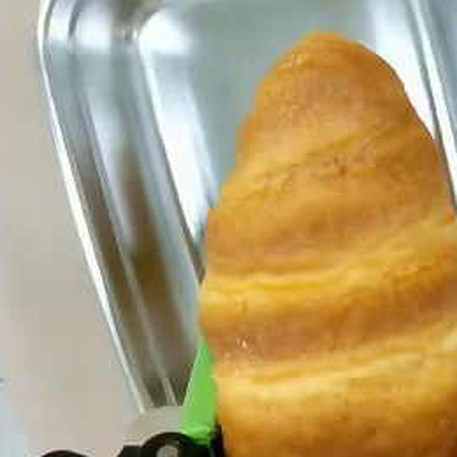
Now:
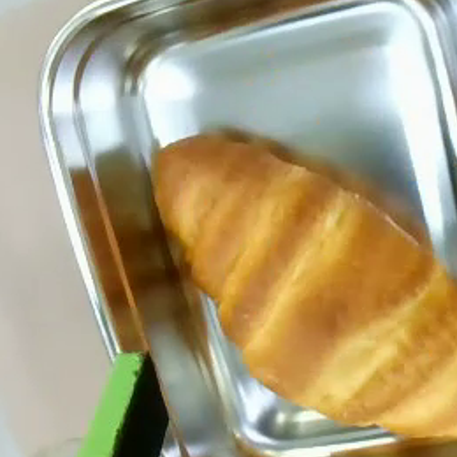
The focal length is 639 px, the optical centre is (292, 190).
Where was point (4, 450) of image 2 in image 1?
[13, 448]
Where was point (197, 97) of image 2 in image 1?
[189, 51]
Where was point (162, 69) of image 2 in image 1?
[155, 20]
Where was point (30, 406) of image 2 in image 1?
[25, 361]
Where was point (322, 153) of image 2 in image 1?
hidden
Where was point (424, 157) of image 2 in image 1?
hidden
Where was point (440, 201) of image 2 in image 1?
hidden
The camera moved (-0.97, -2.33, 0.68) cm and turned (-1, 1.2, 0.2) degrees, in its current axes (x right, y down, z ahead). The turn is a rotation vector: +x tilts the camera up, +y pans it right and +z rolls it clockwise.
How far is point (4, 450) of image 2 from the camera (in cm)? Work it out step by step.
Same point in image 1: (13, 448)
Lens distortion: too large to triangulate
Estimated depth ~ 134.8 cm
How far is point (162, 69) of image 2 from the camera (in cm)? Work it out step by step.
Same point in image 1: (155, 20)
Lens distortion: too large to triangulate
Estimated depth ~ 21.1 cm
